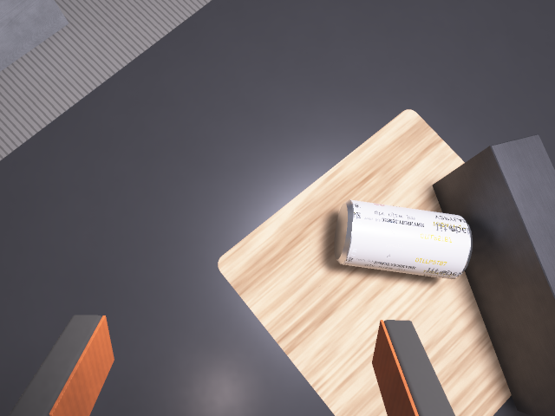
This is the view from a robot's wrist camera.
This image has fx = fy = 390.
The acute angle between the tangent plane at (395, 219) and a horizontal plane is 22 deg.
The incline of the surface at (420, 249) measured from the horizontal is 24 deg.
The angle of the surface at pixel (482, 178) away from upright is 0 deg.
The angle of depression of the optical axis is 75 deg.
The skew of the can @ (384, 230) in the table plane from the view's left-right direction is 7 deg.
